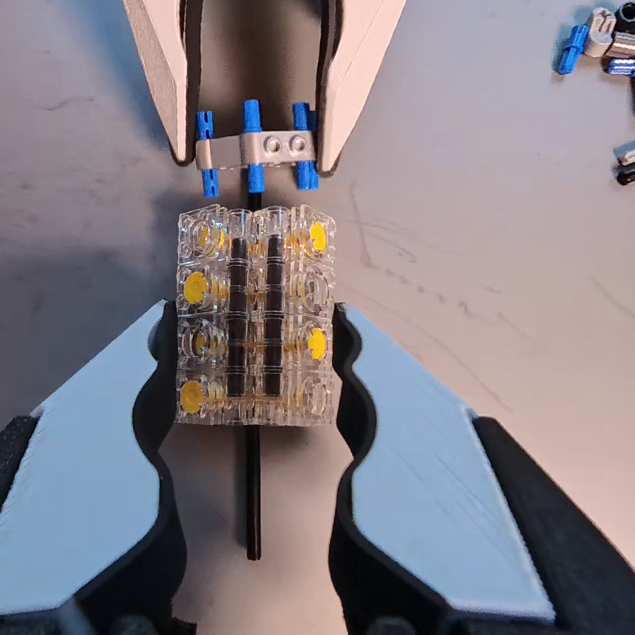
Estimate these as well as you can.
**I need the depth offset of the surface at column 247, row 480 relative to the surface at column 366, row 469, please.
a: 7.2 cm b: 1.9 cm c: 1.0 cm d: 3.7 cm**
a

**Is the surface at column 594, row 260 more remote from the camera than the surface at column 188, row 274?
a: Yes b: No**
a

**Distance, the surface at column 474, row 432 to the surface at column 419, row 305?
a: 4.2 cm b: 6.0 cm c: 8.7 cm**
c

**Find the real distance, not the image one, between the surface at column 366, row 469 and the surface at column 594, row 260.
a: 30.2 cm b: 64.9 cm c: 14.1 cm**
c

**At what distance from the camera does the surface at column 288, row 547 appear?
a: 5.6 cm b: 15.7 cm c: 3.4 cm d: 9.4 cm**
b

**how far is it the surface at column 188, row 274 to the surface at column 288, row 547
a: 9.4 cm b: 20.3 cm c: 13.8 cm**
a

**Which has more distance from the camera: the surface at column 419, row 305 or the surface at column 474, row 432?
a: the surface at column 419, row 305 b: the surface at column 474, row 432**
a

